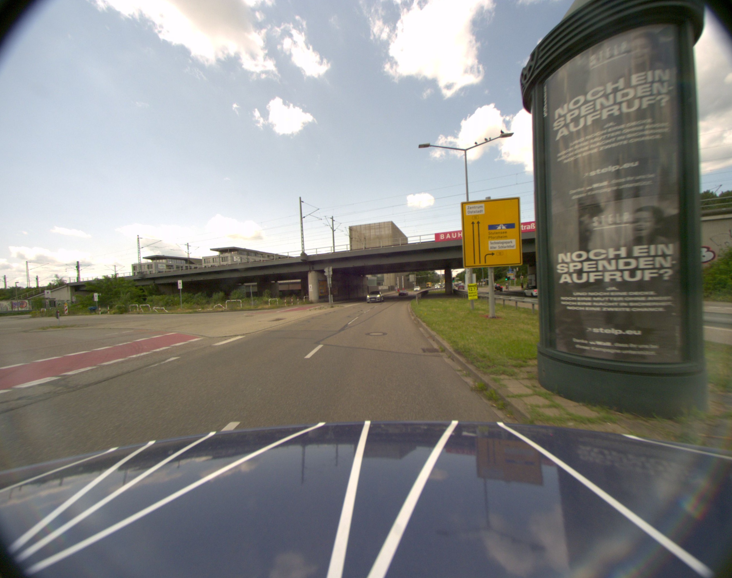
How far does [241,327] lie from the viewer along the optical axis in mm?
13252

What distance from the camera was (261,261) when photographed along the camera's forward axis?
42397mm

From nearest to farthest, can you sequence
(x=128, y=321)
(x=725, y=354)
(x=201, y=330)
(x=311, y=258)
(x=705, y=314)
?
1. (x=705, y=314)
2. (x=725, y=354)
3. (x=201, y=330)
4. (x=128, y=321)
5. (x=311, y=258)

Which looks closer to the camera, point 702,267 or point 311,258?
point 702,267

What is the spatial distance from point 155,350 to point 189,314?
21.5 m

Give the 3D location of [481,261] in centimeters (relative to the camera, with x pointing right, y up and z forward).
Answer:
(518, 125, 1156)

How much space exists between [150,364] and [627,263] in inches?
360

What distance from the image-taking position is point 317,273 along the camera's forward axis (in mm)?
38695

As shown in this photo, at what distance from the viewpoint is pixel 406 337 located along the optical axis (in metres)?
8.99

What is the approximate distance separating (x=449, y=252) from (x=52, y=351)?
3107 cm

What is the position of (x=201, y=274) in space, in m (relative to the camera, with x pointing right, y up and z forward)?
(-32.02, 2.71, 50.54)

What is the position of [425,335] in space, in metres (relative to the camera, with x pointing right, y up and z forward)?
(2.09, -1.63, 9.08)

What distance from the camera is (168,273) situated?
51433 millimetres

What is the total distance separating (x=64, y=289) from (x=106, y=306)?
53.2 metres

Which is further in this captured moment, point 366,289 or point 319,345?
point 366,289

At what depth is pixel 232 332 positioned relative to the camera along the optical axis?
445 inches

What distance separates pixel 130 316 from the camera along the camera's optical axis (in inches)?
1029

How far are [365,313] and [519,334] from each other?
10.5m

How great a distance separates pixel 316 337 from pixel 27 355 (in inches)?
366

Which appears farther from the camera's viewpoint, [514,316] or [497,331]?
[514,316]

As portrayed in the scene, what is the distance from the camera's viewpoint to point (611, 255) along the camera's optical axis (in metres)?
2.71

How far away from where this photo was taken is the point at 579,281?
9.54 ft

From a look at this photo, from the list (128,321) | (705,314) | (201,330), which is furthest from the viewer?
(128,321)
